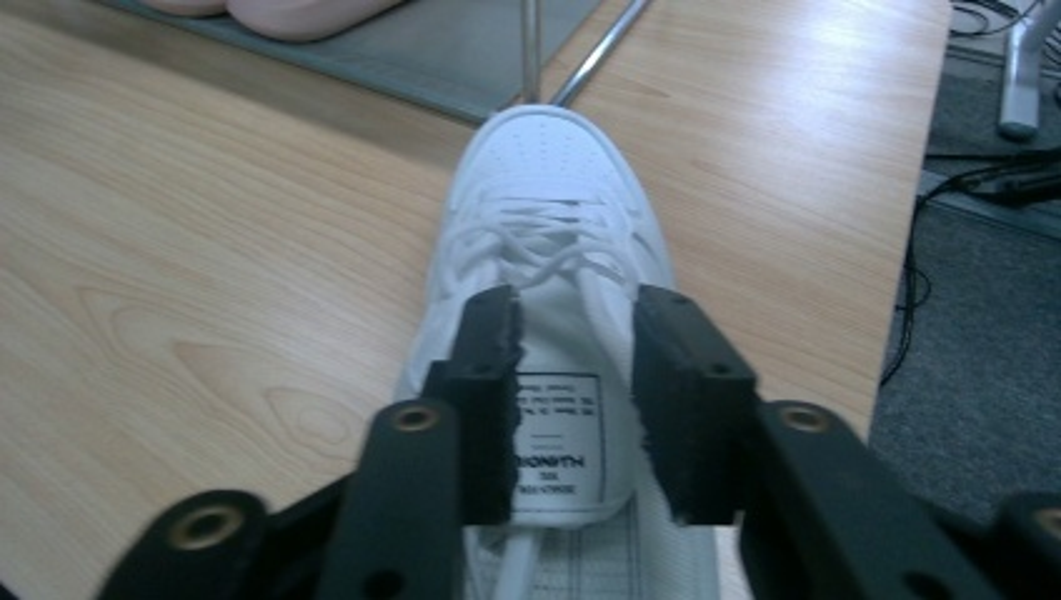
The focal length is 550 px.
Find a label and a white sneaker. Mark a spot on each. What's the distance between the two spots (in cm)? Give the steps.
Label: at (561, 426), depth ≈ 16.6 cm
White sneaker: at (551, 228), depth ≈ 18.1 cm
Offset across the image ≈ 6.2 cm
Depth offset = 18.1 - 16.6 = 1.5 cm
Straight-line distance = sqrt(offset across the image^2 + depth offset^2) = sqrt(6.2^2 + 1.5^2) = 6.4 cm
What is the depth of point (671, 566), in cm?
13.4
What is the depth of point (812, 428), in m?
0.068
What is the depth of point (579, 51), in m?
0.378
